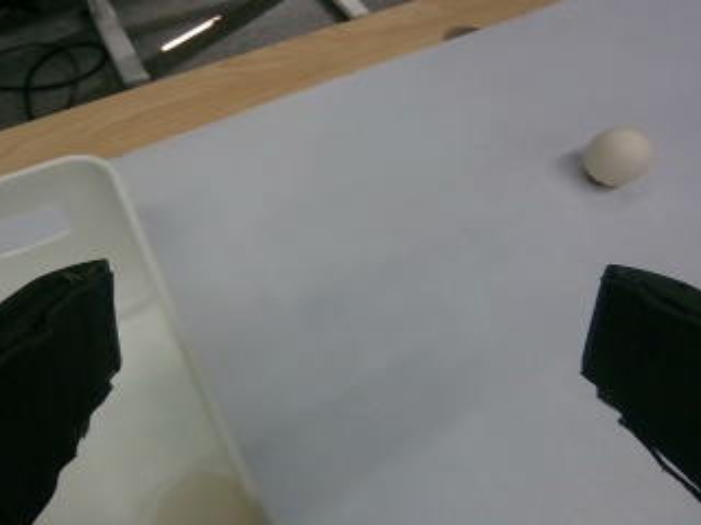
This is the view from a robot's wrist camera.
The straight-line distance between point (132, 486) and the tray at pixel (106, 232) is 12.6 cm.
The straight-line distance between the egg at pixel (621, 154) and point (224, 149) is 27.1 cm.
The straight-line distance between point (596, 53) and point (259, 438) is 44.2 cm.
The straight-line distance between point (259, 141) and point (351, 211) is 9.4 cm.
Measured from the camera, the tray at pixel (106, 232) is 23.6 cm away.
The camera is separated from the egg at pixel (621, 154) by 32.9 cm.
